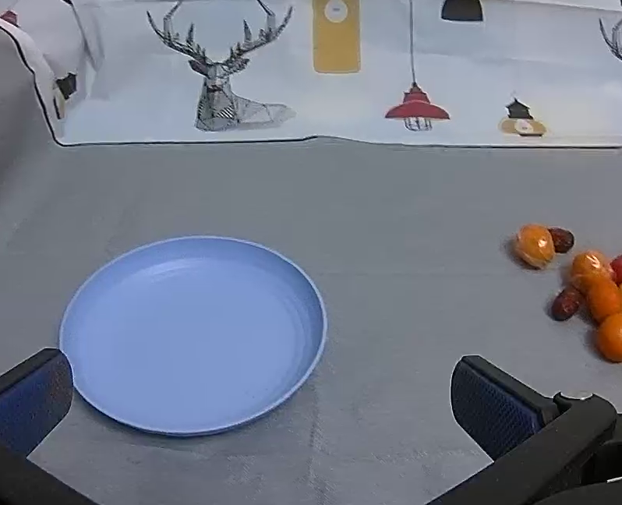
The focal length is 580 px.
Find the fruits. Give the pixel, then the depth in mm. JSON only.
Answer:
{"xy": [599, 289], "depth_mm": 437}

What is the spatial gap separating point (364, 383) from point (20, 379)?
31.9 centimetres

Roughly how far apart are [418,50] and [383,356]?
1.457 feet

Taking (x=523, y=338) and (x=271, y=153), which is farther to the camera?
(x=271, y=153)

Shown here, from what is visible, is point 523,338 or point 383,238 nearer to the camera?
point 523,338

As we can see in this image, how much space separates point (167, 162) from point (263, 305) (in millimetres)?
253

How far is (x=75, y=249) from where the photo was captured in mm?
506

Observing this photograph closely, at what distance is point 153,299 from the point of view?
45.0 centimetres

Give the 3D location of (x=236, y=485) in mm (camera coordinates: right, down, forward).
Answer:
(-44, 144, 338)

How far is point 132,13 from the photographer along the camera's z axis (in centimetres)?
68.3

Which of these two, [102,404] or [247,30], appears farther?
[247,30]

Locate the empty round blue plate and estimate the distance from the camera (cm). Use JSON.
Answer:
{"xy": [113, 404], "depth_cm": 37.2}

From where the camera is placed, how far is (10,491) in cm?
6.1

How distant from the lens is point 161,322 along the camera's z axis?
43.5cm

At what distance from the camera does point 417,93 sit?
0.700 metres

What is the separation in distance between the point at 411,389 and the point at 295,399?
81 mm

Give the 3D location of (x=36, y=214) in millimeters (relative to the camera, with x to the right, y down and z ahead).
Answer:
(-278, -36, 546)

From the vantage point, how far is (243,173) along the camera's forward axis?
1.979 feet

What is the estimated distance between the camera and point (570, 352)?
41.7 cm
